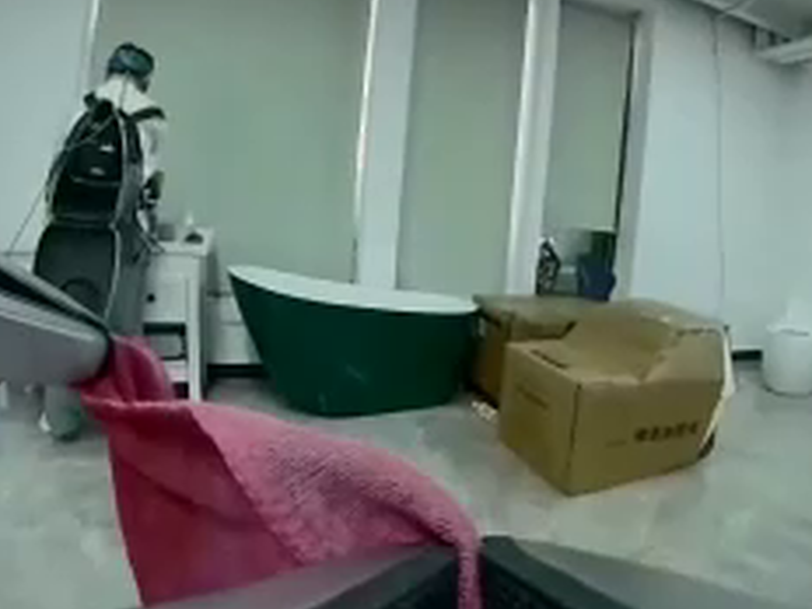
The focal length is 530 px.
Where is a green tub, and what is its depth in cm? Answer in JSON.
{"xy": [348, 330], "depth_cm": 241.2}
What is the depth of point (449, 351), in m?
2.773
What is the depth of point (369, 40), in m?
3.052
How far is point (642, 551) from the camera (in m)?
1.643
